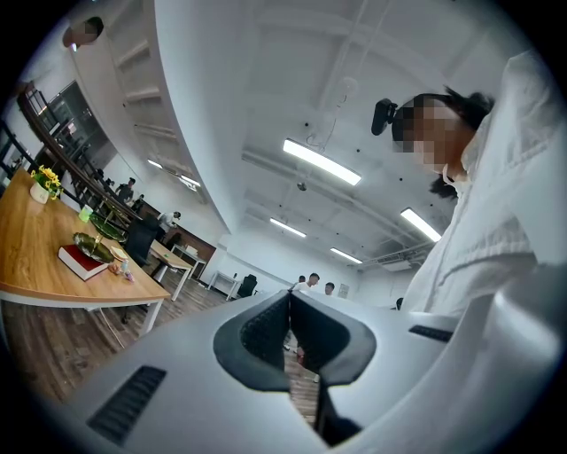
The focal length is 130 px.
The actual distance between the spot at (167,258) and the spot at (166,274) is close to 7.9 ft.
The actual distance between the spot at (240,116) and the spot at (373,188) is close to 10.4 ft.
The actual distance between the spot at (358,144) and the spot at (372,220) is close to 6.4 ft.
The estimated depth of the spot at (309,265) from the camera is 16.9 ft.
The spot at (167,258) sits 5.1 ft from the camera.
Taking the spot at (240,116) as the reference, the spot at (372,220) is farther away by 3.1 ft.
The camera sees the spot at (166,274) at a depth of 9.8 ft.
